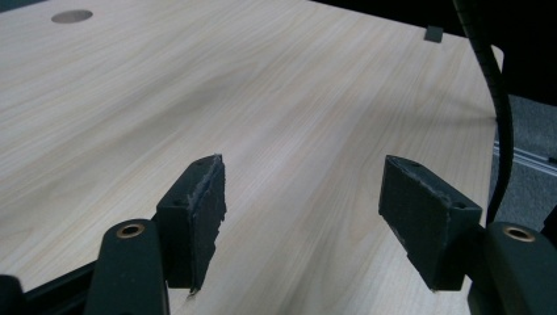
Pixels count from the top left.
Input: How far does the camera sit from the point at (220,297)?
Output: The camera is 149 mm from the point at (220,297).
Input: At what distance from the camera does the point at (197,209) appear?
Output: 72 mm or so.
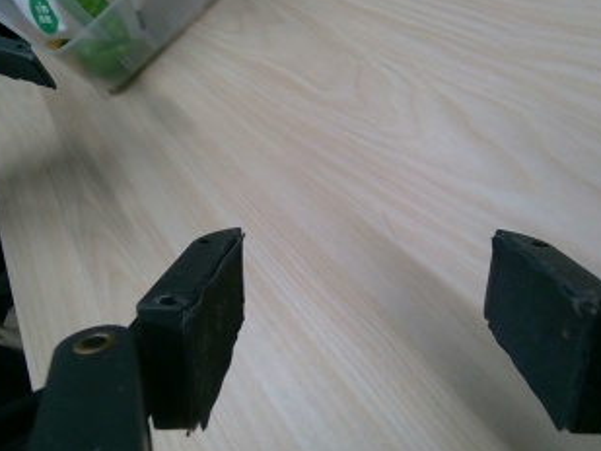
Input: How far does the camera sit from the point at (508,41)?
Output: The camera is 197 mm from the point at (508,41).
Input: At what distance from the camera does the point at (498,78) appear?
Output: 190 mm or so.
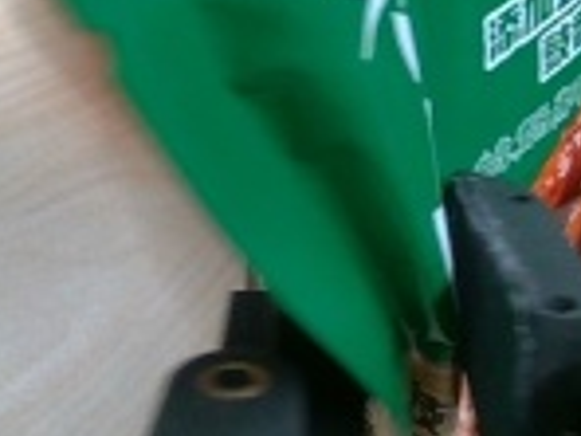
Input: How far does the camera sit from the point at (158,382)?
Output: The camera is 187 mm from the point at (158,382).
Input: At what distance from the camera does the point at (147,17) appear?
Output: 63 mm or so.
